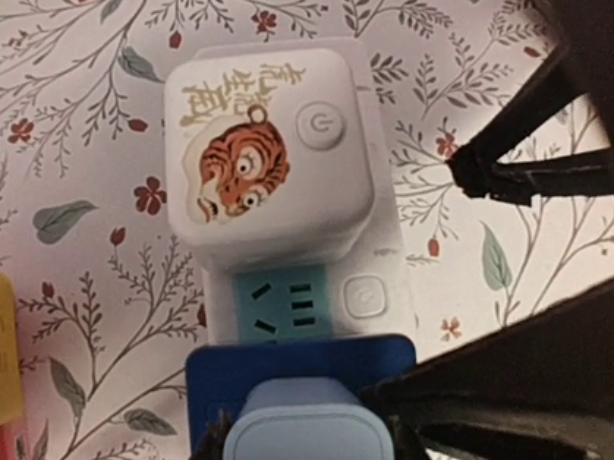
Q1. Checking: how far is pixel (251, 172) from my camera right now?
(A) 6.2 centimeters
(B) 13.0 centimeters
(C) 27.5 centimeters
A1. (B)

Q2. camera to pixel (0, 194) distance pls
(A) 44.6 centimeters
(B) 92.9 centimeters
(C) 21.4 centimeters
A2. (C)

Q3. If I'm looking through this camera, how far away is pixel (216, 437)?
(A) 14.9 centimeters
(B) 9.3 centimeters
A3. (B)

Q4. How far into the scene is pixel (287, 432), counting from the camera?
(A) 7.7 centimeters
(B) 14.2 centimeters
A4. (A)

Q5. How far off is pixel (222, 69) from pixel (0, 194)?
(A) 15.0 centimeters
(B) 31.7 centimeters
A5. (A)

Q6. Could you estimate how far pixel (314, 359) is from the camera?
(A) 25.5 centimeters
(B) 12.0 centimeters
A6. (B)

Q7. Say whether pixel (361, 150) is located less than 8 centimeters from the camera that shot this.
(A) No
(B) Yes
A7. (A)

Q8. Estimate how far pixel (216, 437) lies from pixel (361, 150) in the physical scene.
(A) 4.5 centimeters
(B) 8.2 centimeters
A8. (B)

